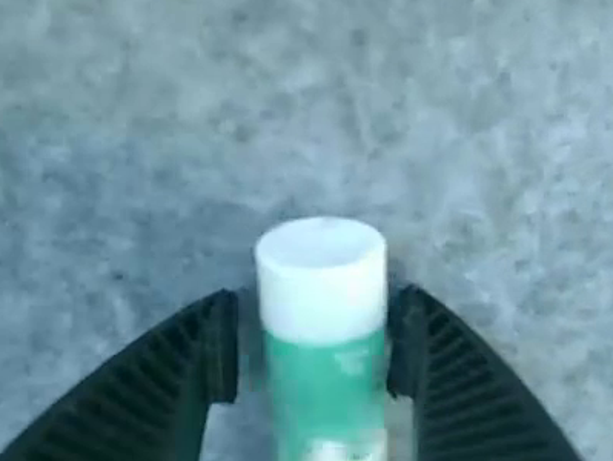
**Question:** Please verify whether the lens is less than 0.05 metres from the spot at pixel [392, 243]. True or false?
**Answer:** False.

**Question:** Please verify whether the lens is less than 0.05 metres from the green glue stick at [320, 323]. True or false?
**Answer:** False.

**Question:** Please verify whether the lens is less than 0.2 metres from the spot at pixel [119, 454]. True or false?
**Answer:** True.

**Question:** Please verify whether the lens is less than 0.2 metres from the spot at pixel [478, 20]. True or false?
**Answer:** True.

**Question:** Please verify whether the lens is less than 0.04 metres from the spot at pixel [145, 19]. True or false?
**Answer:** False.

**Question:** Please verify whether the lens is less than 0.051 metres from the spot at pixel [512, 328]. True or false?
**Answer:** False.

